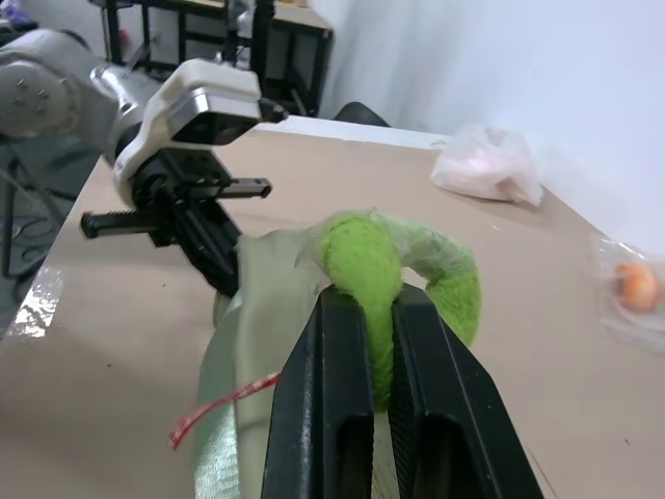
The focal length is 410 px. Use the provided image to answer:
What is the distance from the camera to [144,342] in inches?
12.71

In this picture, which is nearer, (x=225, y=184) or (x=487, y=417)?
(x=487, y=417)

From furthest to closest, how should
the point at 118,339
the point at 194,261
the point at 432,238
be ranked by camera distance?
the point at 118,339, the point at 194,261, the point at 432,238

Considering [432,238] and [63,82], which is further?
[63,82]

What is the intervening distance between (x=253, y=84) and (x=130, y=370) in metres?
0.220

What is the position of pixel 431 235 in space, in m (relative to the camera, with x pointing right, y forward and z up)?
(0.026, 0.104, 0.003)

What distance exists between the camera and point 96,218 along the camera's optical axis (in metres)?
0.219

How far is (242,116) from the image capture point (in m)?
0.217

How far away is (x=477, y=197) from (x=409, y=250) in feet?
2.140

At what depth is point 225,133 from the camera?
233 mm

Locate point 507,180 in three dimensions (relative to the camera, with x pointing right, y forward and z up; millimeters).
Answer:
(305, 695, 116)

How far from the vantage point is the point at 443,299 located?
0.357 feet

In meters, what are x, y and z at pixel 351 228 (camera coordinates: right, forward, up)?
(0.005, 0.088, 0.004)

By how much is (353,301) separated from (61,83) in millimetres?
269

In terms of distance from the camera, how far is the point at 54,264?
370mm

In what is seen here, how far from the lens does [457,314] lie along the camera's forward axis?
0.108m

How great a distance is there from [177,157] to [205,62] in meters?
0.057

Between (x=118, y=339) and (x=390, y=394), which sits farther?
(x=118, y=339)

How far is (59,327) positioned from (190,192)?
0.177 m

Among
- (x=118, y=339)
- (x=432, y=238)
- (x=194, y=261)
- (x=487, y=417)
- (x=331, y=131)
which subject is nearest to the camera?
(x=487, y=417)

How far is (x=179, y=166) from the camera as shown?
235 millimetres

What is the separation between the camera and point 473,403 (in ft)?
0.204

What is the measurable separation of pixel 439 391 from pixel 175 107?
8.01 inches
